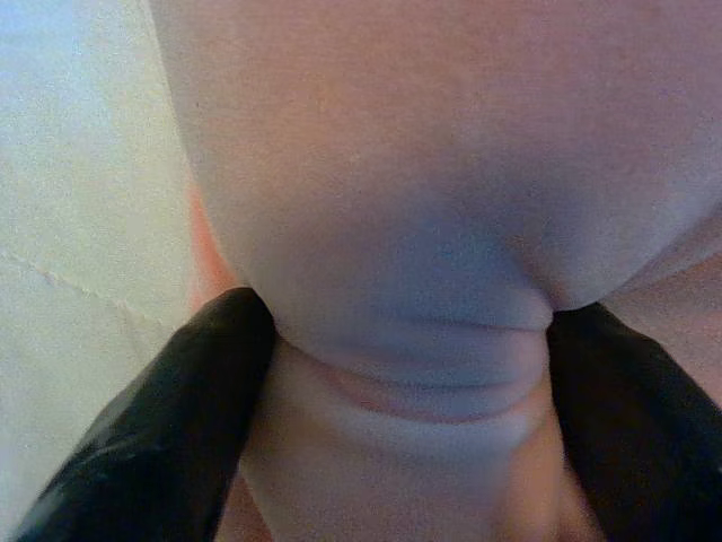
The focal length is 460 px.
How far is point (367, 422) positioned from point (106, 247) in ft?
0.273

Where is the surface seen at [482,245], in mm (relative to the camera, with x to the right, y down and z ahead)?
(16, -4, 62)

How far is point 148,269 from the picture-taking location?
114mm

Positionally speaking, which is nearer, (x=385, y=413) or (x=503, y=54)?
(x=503, y=54)

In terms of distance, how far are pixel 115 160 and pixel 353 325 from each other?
85 mm

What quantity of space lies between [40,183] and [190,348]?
8.2cm

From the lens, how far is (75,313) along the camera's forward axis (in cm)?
11.5

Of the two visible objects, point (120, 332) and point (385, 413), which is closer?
point (385, 413)

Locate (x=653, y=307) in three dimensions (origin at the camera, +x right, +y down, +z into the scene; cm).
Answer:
(6.0, 0.7, 9.5)

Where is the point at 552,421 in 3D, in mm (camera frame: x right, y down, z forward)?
(31, 25, 77)

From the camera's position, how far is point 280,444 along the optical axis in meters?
0.081

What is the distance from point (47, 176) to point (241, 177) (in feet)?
0.276

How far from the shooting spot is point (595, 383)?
0.233ft

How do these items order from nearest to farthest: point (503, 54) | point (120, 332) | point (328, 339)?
point (503, 54) < point (328, 339) < point (120, 332)

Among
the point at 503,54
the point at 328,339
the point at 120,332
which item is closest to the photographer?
the point at 503,54

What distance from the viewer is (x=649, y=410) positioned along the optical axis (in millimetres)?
65

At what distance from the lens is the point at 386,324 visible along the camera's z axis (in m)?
0.069

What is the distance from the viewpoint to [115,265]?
11.5cm

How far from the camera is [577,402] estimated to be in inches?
2.92

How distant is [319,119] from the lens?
0.057m

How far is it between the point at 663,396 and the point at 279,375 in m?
0.060

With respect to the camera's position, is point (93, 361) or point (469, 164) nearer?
point (469, 164)
